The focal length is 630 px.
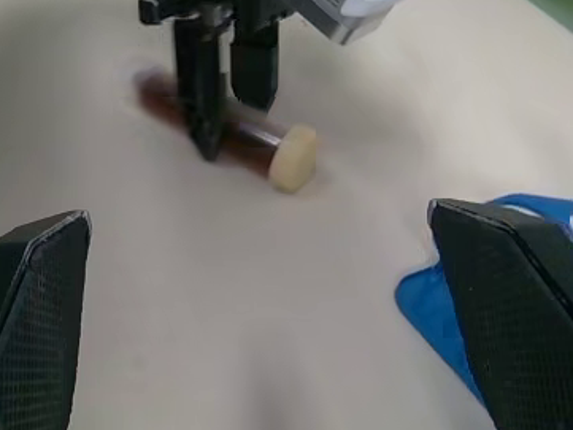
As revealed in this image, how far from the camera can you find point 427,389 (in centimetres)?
24.8

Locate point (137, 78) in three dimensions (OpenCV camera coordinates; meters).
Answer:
(-0.086, -0.079, 0.359)

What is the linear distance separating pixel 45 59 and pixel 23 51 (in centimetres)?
1.6

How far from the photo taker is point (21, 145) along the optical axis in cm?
29.3

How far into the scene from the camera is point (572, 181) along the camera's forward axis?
1.286 ft

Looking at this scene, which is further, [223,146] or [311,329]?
[223,146]

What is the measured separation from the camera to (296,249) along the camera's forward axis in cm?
28.7

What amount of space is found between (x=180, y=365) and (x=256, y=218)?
0.092 metres

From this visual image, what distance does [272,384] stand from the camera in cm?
22.9

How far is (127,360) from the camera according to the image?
22.0 centimetres

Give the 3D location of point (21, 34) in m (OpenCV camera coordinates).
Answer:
(-0.160, -0.111, 0.367)

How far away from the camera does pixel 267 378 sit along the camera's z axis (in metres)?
0.231

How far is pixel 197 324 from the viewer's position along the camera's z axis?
241mm

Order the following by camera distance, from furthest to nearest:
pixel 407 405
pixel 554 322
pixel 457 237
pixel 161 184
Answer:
pixel 161 184 → pixel 407 405 → pixel 457 237 → pixel 554 322

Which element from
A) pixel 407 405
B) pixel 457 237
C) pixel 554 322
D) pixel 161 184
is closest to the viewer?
pixel 554 322

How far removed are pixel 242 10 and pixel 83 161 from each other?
0.103m

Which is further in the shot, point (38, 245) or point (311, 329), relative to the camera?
point (311, 329)

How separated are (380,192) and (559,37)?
34.3cm

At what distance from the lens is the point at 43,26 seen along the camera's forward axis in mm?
379

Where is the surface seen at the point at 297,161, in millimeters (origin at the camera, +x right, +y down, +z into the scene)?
(5, -26, 301)

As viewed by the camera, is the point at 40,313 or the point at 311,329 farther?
the point at 311,329

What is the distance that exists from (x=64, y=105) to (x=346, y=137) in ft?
0.518

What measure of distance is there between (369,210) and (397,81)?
0.143m
